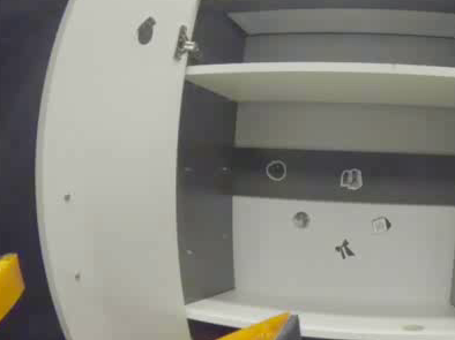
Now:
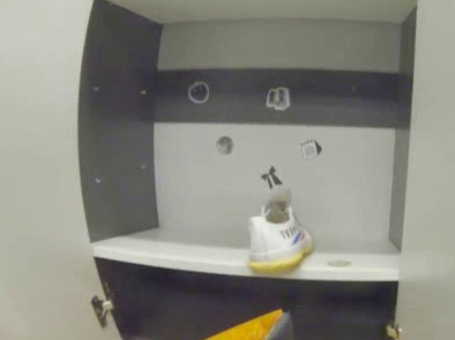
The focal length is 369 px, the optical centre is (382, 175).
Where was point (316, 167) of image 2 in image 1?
[386, 241]
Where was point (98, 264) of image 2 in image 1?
[191, 325]
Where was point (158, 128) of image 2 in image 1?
[237, 201]
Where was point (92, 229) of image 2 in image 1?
[186, 295]
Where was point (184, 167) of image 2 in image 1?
[262, 238]
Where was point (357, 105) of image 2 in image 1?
[423, 185]
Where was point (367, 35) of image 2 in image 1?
[432, 119]
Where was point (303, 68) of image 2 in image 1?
[373, 150]
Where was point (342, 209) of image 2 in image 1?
[410, 276]
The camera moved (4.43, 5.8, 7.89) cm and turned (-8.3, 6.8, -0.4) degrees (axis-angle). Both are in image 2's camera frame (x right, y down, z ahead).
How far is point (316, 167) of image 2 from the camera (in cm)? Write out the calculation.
Same point in image 1: (386, 241)
Lens distortion: too large to triangulate
Depth by eye ≈ 70.3 cm
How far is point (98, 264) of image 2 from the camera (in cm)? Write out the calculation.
Same point in image 1: (191, 325)
Lens distortion: too large to triangulate
Depth by eye ≈ 42.6 cm
